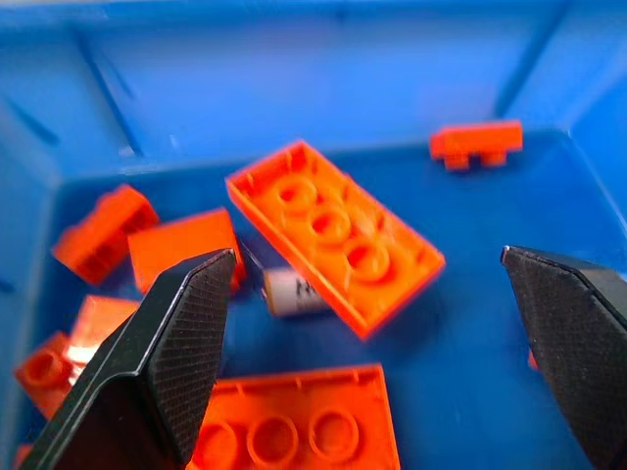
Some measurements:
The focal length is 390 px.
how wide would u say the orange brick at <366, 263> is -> Approx. 3cm
